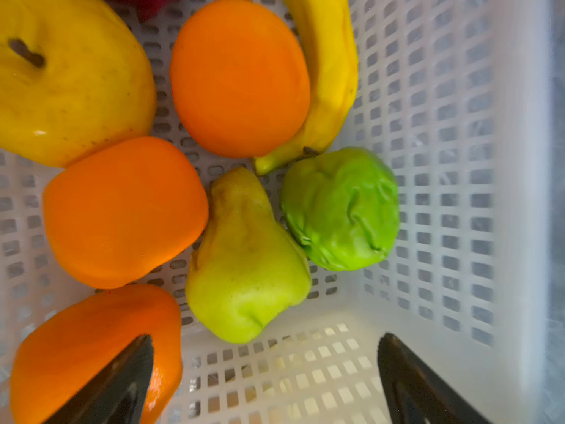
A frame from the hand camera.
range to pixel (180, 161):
11.6 centimetres
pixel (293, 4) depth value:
15.9 centimetres
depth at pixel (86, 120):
9.8 centimetres
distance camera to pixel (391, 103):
15.8 centimetres
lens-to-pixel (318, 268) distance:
20.1 centimetres
